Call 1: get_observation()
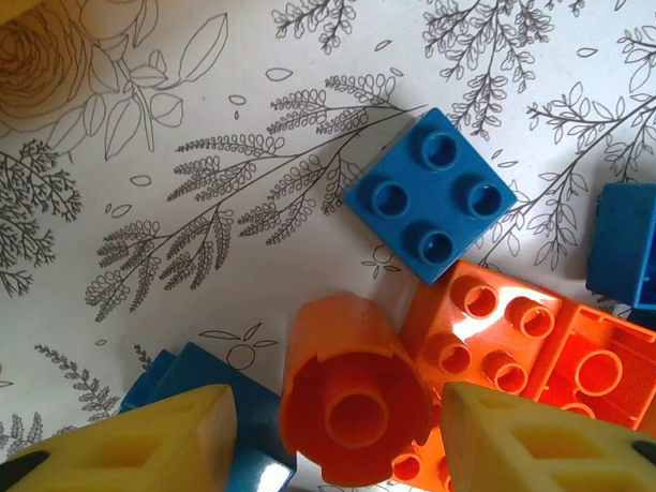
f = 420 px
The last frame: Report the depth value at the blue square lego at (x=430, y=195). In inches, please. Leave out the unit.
4.0
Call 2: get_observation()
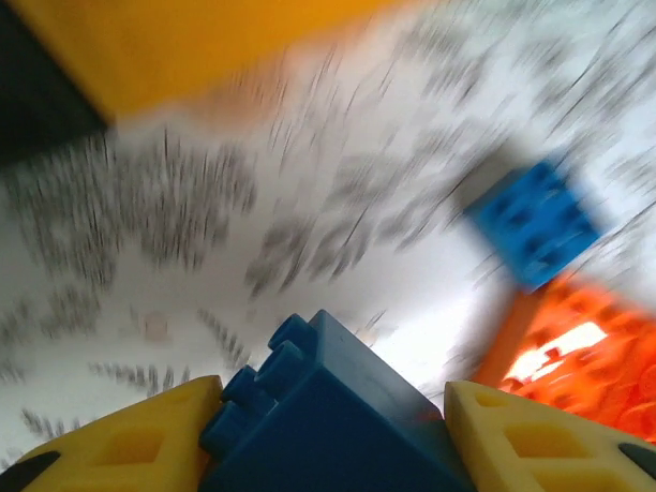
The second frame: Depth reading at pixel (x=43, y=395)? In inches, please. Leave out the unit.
5.8
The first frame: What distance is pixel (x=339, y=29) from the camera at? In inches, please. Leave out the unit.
4.4
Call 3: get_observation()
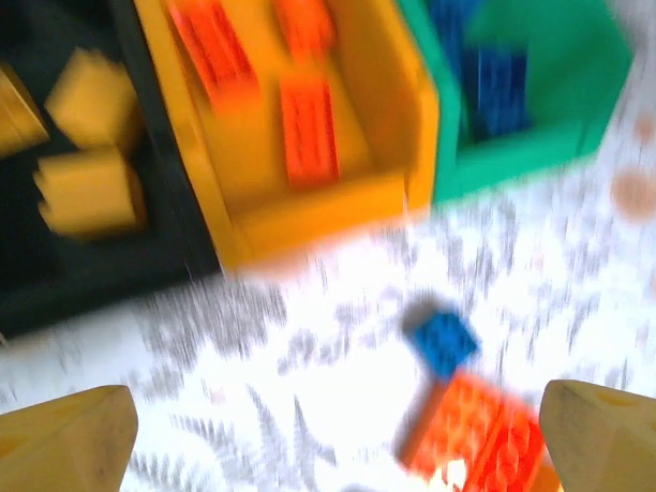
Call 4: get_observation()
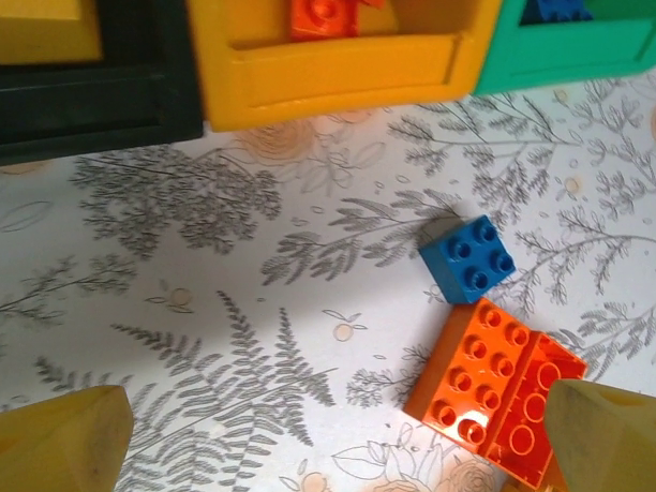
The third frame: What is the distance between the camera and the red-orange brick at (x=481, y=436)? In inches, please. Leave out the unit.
9.1
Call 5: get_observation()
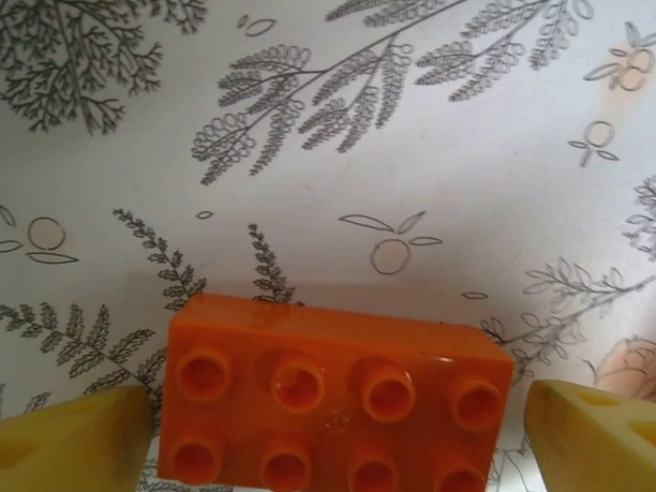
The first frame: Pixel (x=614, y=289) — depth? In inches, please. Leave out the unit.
4.4
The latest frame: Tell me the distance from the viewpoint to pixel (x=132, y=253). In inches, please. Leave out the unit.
3.5
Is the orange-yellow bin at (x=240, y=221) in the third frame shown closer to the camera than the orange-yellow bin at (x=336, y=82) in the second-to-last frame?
no
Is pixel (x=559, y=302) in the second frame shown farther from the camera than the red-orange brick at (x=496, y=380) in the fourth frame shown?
no
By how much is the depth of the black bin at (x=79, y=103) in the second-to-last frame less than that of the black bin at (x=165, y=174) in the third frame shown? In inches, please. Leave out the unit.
1.4
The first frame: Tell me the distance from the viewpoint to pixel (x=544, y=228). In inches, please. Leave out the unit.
4.9
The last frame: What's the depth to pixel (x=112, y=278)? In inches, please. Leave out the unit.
3.5
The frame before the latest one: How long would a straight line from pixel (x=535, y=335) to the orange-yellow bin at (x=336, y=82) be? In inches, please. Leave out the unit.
5.7
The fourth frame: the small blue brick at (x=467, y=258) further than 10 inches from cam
no
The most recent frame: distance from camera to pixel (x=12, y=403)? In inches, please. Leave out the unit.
3.7
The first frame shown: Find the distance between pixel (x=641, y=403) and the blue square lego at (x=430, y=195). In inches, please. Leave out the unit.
3.2
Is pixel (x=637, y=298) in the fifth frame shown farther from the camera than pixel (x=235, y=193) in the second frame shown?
no
